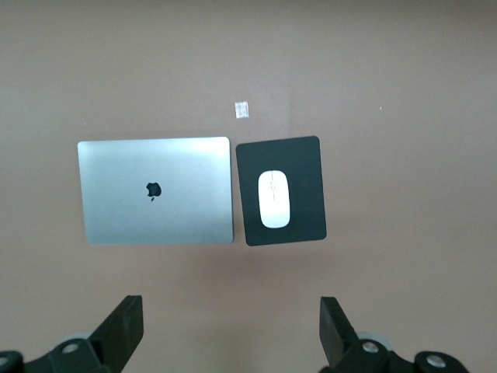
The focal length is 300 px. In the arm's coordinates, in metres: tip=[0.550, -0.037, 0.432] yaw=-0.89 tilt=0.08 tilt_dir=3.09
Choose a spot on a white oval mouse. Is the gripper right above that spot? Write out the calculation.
White oval mouse: at (273, 183)
Going straight down, the gripper lands at: (257, 188)
Offset right in the picture ≈ 0.032 m
Offset up in the picture ≈ 0.010 m
Picture right, in the arm's axes = (cos(yaw), sin(yaw)) = (cos(-0.89), sin(-0.89)) = (0.629, -0.777)
Picture up, in the arm's axes = (-sin(yaw), cos(yaw)) = (0.777, 0.629)
Move = offset right · picture right + offset up · picture up = 0.032 · (0.629, -0.777) + 0.010 · (0.777, 0.629) = (0.028, -0.019) m
New position = tip + move = (0.550, -0.037) + (0.028, -0.019) = (0.578, -0.056) m
Length of the move = √(0.028² + (-0.019)²) = 0.034 m
Lined up (within 0.02 m)? 0.034 ≥ 0.02, so no
